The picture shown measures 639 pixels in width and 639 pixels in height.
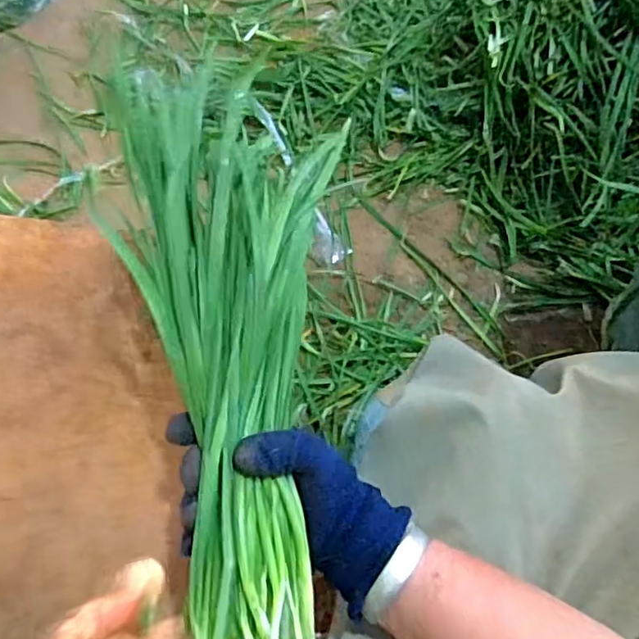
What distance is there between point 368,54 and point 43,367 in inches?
31.56

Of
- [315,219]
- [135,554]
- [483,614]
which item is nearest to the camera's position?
[483,614]

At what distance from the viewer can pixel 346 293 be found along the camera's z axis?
2.890 feet

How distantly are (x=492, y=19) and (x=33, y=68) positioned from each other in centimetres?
79.3

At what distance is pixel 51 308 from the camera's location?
1.714 ft

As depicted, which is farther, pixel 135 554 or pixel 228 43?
pixel 228 43

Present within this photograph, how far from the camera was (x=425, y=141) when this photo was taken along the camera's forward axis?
960 mm

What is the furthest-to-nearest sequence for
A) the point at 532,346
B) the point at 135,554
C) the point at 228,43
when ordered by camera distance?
1. the point at 228,43
2. the point at 532,346
3. the point at 135,554

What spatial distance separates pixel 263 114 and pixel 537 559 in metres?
0.79

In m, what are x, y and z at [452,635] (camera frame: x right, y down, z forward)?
(0.074, 0.173, 0.314)

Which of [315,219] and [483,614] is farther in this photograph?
[315,219]

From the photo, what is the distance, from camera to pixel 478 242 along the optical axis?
0.91m

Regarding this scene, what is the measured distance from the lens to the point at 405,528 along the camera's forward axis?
13.84 inches

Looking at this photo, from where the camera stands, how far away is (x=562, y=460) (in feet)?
1.28

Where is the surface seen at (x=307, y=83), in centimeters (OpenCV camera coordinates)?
(-1.9, -41.7, 100.1)

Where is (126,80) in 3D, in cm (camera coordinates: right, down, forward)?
(-33.7, -42.1, 101.6)

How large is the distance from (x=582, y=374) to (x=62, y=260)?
460 mm

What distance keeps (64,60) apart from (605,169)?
0.94 meters

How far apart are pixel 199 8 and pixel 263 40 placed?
14.2 centimetres

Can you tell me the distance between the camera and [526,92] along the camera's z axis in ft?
2.80

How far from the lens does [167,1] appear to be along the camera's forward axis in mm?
1087

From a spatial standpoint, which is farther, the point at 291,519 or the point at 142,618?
the point at 291,519

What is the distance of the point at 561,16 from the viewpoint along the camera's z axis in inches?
31.74
